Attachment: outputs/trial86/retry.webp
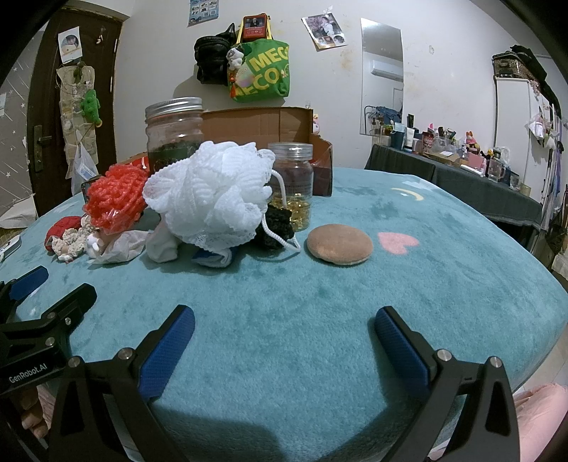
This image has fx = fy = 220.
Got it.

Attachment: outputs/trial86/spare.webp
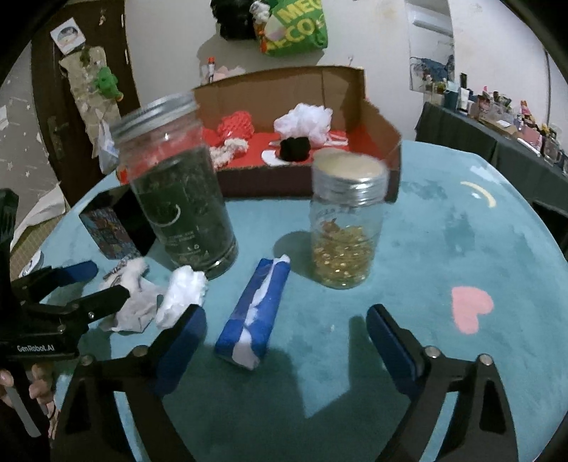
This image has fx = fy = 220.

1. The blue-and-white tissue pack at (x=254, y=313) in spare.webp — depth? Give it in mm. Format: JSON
{"answer_mm": 117}
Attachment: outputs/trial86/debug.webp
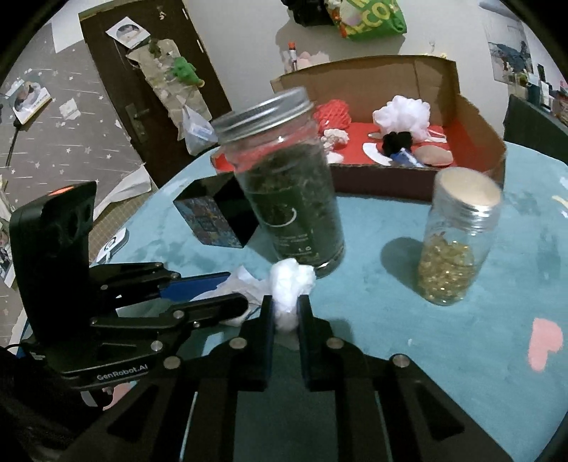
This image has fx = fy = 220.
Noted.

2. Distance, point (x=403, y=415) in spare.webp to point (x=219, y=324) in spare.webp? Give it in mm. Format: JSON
{"answer_mm": 123}
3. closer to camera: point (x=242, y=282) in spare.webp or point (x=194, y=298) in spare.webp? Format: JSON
{"answer": "point (x=194, y=298) in spare.webp"}
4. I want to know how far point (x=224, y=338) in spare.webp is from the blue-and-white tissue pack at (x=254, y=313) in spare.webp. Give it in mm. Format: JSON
{"answer_mm": 22}
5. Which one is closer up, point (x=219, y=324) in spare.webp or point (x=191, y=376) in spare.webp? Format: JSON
{"answer": "point (x=191, y=376) in spare.webp"}
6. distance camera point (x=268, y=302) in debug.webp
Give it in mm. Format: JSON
{"answer_mm": 111}
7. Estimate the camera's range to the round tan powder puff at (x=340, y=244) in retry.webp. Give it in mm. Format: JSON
{"answer_mm": 162}
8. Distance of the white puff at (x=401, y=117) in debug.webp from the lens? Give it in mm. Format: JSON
{"answer_mm": 231}
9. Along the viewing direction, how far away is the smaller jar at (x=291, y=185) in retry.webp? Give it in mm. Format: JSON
{"answer_mm": 180}
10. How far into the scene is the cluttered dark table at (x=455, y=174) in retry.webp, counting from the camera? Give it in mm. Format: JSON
{"answer_mm": 618}
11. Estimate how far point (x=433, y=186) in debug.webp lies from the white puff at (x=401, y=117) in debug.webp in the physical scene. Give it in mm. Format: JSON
{"answer_mm": 149}
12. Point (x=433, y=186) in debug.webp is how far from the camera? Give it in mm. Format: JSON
{"answer_mm": 155}
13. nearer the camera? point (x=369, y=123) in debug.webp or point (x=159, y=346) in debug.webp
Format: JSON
{"answer": "point (x=159, y=346) in debug.webp"}
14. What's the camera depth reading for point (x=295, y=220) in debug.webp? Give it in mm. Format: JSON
{"answer_mm": 125}
